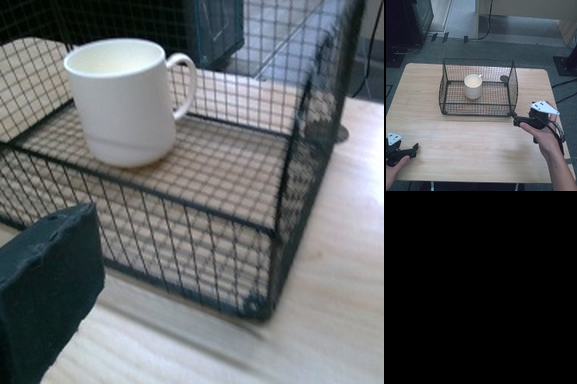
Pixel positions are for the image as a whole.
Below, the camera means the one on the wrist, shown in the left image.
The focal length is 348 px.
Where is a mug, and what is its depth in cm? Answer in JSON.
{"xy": [128, 99], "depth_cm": 27.4}
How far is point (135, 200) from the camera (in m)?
0.311
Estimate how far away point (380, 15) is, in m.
1.349
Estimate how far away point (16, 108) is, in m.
0.439
